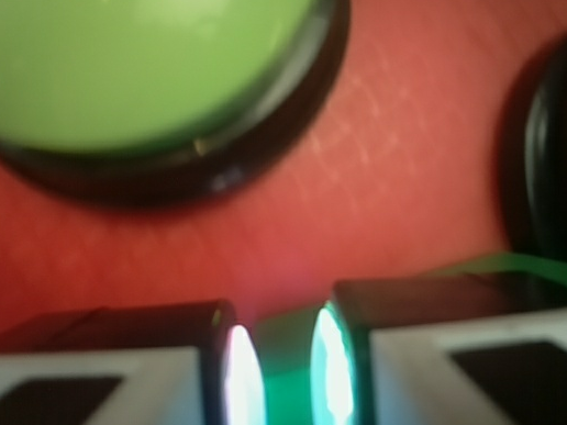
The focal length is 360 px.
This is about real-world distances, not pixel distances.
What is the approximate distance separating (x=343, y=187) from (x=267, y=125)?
0.089 feet

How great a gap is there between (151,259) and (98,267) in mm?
12

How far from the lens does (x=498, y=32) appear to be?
85 mm

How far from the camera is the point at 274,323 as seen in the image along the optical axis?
3.11 inches

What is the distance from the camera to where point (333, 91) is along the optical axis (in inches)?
3.22

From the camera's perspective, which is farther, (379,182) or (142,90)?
(379,182)

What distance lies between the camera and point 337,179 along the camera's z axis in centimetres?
8.1

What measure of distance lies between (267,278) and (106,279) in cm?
3.5

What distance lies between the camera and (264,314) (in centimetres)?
8.0

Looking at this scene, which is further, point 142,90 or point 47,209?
point 47,209

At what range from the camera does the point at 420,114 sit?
0.272 ft

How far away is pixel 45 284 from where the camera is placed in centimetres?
7.7

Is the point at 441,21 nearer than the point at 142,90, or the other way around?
the point at 142,90

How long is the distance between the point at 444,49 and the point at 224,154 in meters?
0.06

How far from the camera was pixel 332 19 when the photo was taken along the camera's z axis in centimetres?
6.2

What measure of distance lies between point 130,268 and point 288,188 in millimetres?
39

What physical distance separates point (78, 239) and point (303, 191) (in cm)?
5.0

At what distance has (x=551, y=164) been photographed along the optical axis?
0.229ft

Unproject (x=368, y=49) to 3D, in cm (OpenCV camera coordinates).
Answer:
(2.0, -3.8, 8.3)

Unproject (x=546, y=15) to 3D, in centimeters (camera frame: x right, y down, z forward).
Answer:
(6.9, -5.1, 8.6)

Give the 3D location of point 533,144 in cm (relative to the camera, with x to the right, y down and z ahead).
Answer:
(5.2, -1.4, 7.2)
